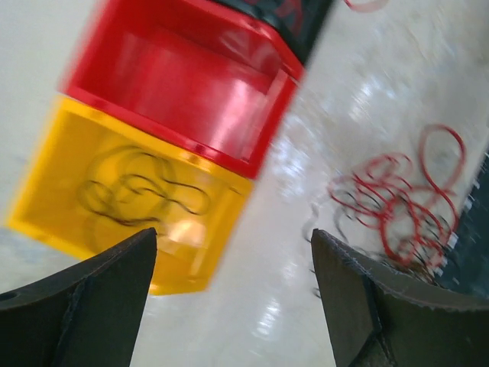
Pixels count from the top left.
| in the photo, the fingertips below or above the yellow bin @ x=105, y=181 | below |
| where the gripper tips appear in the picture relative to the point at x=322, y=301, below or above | above |
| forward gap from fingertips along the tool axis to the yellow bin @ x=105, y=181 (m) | 0.14 |
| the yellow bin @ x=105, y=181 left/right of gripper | left |
